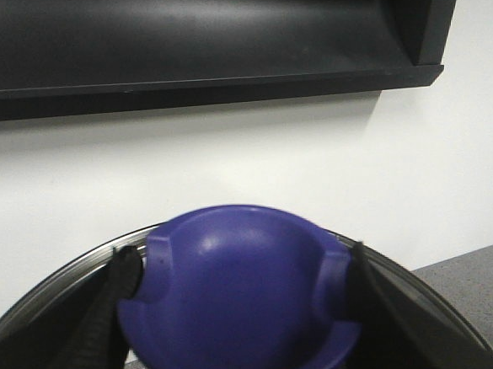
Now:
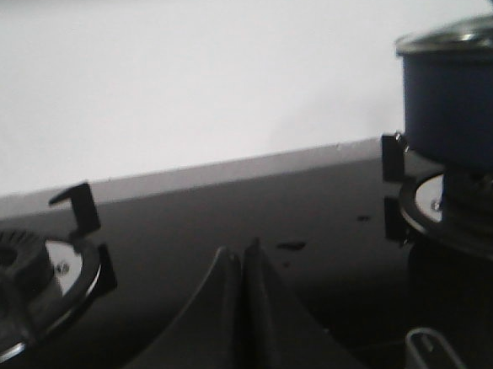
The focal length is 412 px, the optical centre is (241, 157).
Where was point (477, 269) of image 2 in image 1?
out of view
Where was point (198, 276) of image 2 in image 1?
out of view
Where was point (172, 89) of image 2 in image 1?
out of view
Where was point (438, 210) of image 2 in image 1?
out of view
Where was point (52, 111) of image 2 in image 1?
out of view
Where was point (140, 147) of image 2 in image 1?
out of view
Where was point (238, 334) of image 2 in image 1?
on the gripper
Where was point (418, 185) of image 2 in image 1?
out of view
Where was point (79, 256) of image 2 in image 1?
out of view
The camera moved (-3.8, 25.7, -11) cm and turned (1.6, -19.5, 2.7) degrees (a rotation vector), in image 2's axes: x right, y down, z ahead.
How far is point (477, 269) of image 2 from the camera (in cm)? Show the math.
In image 1: out of view, so can't triangulate
Estimated depth ≈ 27.8 cm
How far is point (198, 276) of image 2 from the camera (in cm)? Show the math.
In image 1: out of view, so can't triangulate
Estimated depth ≈ 31.5 cm
